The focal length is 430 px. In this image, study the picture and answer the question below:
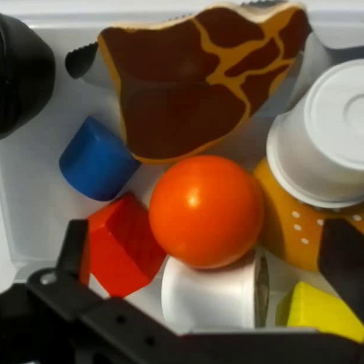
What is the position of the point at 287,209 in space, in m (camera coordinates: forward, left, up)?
(0.194, -0.045, -0.012)

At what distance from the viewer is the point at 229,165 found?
0.19m

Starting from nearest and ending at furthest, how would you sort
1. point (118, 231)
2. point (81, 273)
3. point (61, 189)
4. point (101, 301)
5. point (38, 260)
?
point (101, 301) → point (81, 273) → point (118, 231) → point (61, 189) → point (38, 260)

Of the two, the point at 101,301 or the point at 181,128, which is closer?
the point at 101,301

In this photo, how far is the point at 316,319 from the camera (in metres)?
0.21

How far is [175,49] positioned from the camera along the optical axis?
0.555 ft

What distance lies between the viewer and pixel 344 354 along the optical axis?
9.3 cm

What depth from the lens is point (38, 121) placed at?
0.22 meters

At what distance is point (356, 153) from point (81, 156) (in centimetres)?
12.1

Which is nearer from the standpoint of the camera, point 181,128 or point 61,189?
point 181,128

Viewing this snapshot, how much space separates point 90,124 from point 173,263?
8.0cm

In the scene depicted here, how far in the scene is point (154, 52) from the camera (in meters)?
0.17

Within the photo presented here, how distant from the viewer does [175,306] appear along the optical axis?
0.21 meters

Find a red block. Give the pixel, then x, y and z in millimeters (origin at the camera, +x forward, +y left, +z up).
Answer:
(128,246), at (205, 26, -31)

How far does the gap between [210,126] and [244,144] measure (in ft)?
0.08

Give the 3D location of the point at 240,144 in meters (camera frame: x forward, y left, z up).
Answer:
(0.203, -0.027, 0.017)

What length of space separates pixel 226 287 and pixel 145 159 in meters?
0.07

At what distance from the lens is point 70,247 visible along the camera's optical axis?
13.0 centimetres
